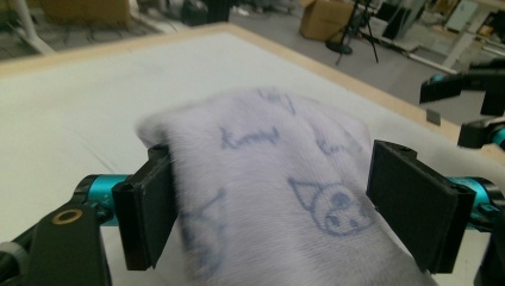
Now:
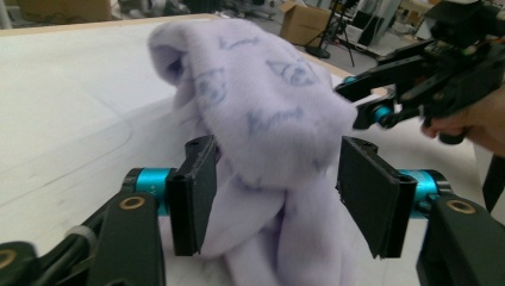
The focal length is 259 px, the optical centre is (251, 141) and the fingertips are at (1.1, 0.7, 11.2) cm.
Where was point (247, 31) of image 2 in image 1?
[262, 115]
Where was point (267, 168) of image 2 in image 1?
out of view
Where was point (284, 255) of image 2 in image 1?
out of view
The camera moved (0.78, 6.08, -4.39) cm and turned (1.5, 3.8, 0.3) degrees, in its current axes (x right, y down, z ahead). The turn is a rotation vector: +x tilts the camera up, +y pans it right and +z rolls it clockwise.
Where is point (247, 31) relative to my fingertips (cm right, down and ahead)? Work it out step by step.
Same point in image 1: (262, 115)
Lens distortion: small
With the camera's turn undone = (262, 115) rotated by (-1.5, -3.8, -0.3) degrees = (245, 122)
Parallax in y = 122 - 31 = 91 px
Pixels from centre = 122 - 141 = -19 px
Depth = (focal length * move down - pixels from centre * move ahead) / parallax = (259 * 6.08 - (-19) * (-4.39)) / 91 = (1574.72 - 83.41) / 91 = 1491.31 / 91 = 16.4 cm
Right of the camera = (x - centre x) * depth / focal length = (247 - 251) * 16.4 / 259 = -0.3 cm
Down from the camera = (y - centre y) * depth / focal length = (31 - 141) * 16.4 / 259 = -7.0 cm
Offset = (right, down, depth) - fingertips = (-0.3, -7.0, 16.4) - (1.1, 0.7, 11.2) = (-1.4, -7.7, 5.2) cm
If I closed now, would that point be between the fingertips? no
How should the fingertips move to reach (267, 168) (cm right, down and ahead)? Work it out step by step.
Same point in image 1: out of view, so can't triangulate
Depth by eye ≈ 12.8 cm
Right of the camera = (x - centre x) * depth / focal length = (267 - 251) * 12.8 / 259 = 0.8 cm
Down from the camera = (y - centre y) * depth / focal length = (168 - 141) * 12.8 / 259 = 1.3 cm
Offset = (right, down, depth) - fingertips = (0.8, 1.3, 12.8) - (1.1, 0.7, 11.2) = (-0.3, 0.6, 1.6) cm
If I closed now, would that point be between the fingertips? maybe
